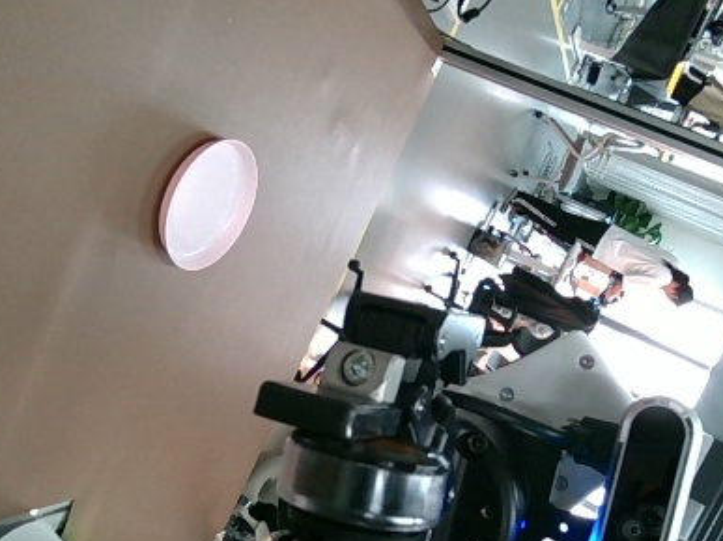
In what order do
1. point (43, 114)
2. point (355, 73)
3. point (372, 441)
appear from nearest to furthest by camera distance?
1. point (372, 441)
2. point (43, 114)
3. point (355, 73)

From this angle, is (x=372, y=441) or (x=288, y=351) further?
(x=288, y=351)

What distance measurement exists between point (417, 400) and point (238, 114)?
89.2cm

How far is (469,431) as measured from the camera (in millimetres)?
252

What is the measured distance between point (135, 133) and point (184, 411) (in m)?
0.538

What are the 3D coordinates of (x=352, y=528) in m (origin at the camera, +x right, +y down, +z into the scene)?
(-0.002, 0.050, 0.137)

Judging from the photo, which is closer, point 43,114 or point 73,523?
point 43,114

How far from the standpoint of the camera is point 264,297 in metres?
1.301

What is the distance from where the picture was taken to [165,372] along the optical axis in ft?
3.607

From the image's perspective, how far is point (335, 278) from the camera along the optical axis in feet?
5.109

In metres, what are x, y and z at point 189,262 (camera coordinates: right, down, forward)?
(-0.237, -0.010, 1.011)

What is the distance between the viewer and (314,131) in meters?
1.212

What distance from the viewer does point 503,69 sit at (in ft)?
5.134

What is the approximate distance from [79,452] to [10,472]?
117mm

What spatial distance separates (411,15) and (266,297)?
0.578 meters

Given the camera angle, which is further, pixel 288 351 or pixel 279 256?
pixel 288 351

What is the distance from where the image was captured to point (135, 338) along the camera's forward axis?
0.993 meters

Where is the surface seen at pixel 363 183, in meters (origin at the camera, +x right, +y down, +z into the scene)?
(0.005, -0.172, 1.482)

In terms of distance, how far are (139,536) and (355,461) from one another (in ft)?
4.094

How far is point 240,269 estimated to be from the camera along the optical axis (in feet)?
3.876

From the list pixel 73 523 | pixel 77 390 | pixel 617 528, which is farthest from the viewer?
pixel 73 523

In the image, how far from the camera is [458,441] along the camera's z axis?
24.9cm

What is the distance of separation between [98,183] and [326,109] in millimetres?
491
